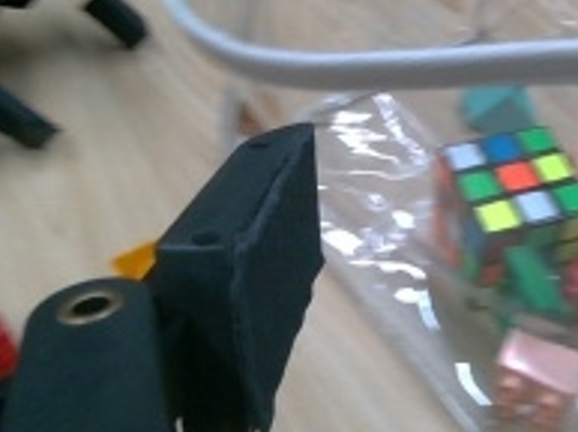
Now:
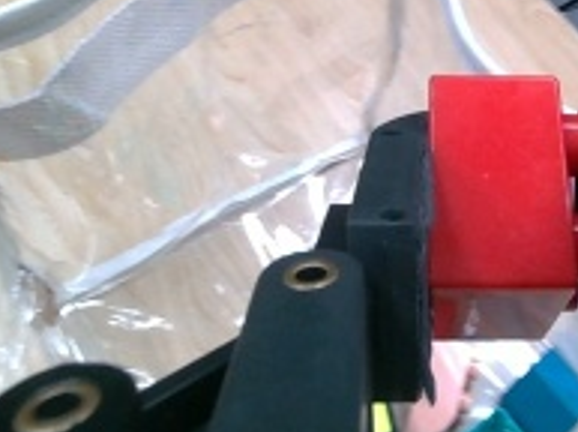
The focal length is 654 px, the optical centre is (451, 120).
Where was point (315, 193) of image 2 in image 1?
hidden
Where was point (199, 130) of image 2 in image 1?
[333, 32]
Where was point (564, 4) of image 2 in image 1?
hidden
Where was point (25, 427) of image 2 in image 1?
on the gripper
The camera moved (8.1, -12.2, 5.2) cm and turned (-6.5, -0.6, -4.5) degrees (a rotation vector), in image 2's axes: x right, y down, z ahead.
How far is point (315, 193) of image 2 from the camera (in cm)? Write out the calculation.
Same point in image 1: hidden, so can't triangulate
Depth ≈ 37.1 cm
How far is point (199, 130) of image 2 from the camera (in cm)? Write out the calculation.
Same point in image 1: (333, 32)
Lens distortion: small
Corrected for the turn = (333, 32) rotated by (6.5, 0.6, 4.5) degrees = (348, -54)
Shift in y = -54 - 130 = -184 px
Pixels from centre = -54 - 120 = -174 px
Depth = (focal length · move down - pixels from centre · move ahead) / shift = (654 · (-12.2) - (-174) · 5.2) / (-184) = (-7978.8 - (-904.8)) / (-184) = -7074 / (-184) = 38.4 cm
